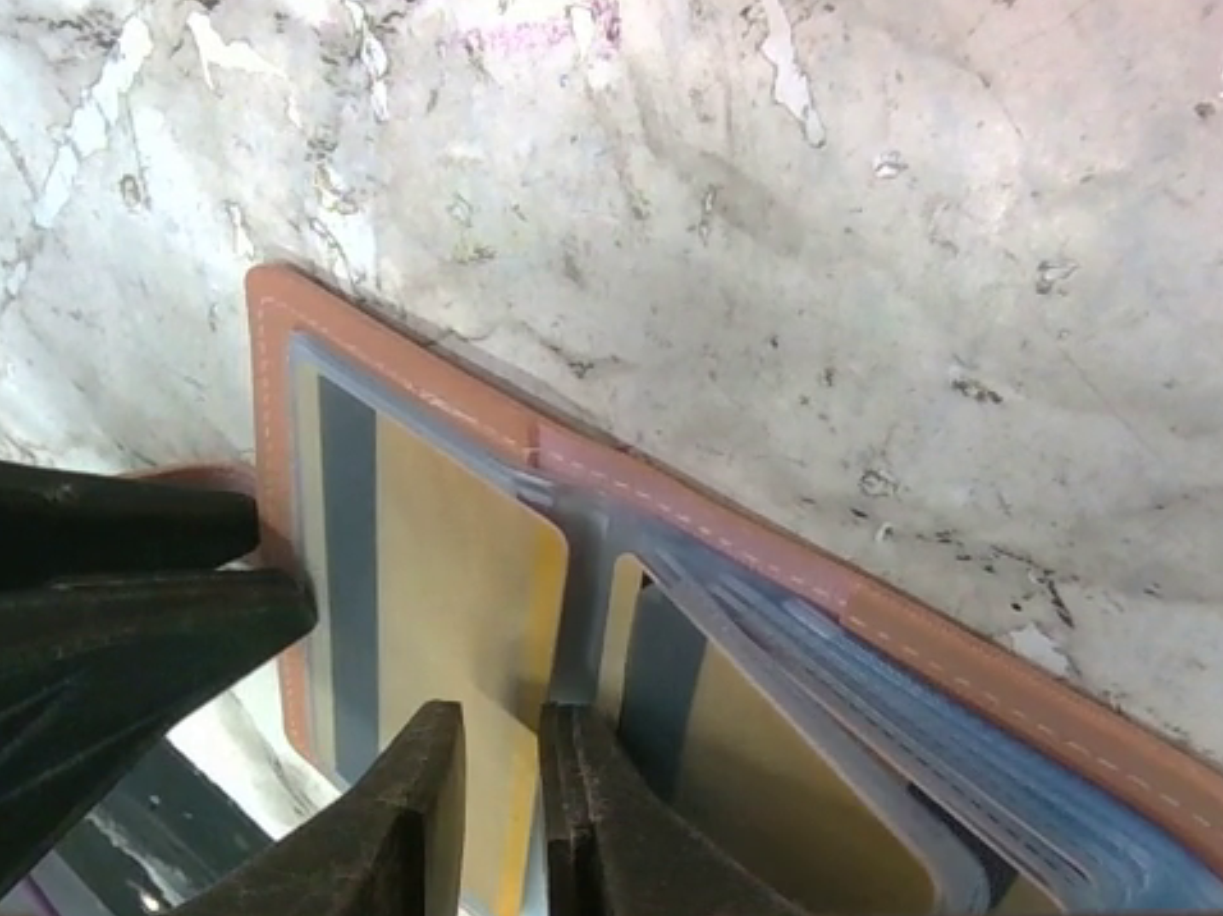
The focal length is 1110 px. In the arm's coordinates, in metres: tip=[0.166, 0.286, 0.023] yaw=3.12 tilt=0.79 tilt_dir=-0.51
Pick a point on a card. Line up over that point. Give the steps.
Card: pixel (464, 594)
Going straight down, the gripper lands at: (545, 699)
Error right in the image ≈ -0.015 m
Error up in the image ≈ 0.012 m
Image right, in the arm's axes = (cos(yaw), sin(yaw)) = (cos(3.12), sin(3.12)) = (-1.000, 0.022)
Image up, in the arm's axes = (-sin(yaw), cos(yaw)) = (-0.022, -1.000)
Move = error right × image right + error up × image up = -0.015 × (-1.000, 0.022) + 0.012 × (-0.022, -1.000) = (0.015, -0.012) m
Target = tip + move = (0.166, 0.286) + (0.015, -0.012) = (0.181, 0.274) m
Distance to move = √(0.015² + (-0.012)²) = 0.019 m
Lined up already (within 0.02 m)? 0.019 < 0.02, so yes
